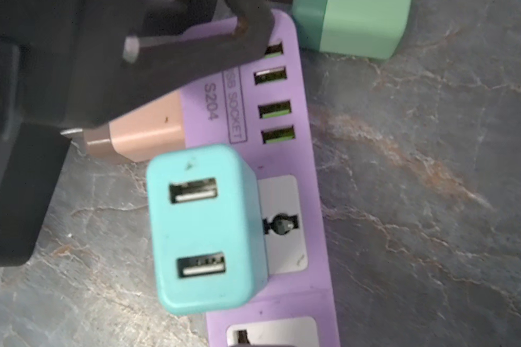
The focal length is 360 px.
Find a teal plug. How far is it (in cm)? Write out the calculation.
Position in the image: (210, 261)
Endpoints: (198, 147), (215, 309)
Span in the image = sqrt((215 - 198)**2 + (309 - 147)**2) = 163 px
True span ~ 4.0 cm
Distance from the camera = focal length * true span / span in the image = 360 * 4.0 / 163 = 8.8 cm
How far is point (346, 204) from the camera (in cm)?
16.2
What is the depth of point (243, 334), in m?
0.132
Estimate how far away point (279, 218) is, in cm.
13.3
